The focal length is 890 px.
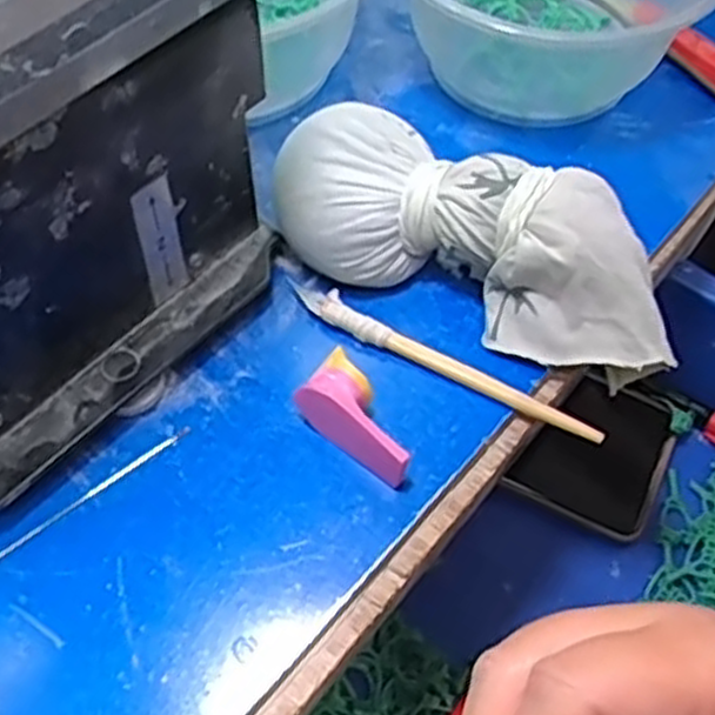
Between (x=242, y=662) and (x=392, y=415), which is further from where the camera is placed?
(x=392, y=415)

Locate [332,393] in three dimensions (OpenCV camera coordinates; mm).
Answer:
(-8, 12, 281)

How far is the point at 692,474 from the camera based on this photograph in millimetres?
443

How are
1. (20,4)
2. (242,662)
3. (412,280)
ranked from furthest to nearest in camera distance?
(412,280)
(242,662)
(20,4)

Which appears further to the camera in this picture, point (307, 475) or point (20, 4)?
point (307, 475)

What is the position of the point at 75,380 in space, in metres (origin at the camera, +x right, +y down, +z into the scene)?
(-0.092, 0.008, 0.290)

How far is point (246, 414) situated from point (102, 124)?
108 millimetres

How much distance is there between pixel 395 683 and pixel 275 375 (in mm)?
158

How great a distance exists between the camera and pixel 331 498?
0.282 metres

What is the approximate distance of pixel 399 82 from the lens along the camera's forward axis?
39.5 centimetres

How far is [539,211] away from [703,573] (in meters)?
0.217

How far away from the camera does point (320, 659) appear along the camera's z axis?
25.8cm

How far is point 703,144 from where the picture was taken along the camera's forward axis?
0.374m

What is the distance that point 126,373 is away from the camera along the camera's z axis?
29.2 centimetres

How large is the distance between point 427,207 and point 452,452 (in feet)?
0.271

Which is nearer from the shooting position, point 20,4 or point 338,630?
point 20,4

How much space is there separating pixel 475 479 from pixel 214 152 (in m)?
0.134

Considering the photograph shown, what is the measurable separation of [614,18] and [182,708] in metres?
0.343

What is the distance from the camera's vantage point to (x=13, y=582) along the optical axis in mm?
266

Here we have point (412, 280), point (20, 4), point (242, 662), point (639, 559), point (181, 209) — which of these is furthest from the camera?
point (639, 559)

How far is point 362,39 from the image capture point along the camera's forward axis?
1.365ft

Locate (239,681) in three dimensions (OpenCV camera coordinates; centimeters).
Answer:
(-3.4, 9.3, 25.1)

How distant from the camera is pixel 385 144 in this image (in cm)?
31.1
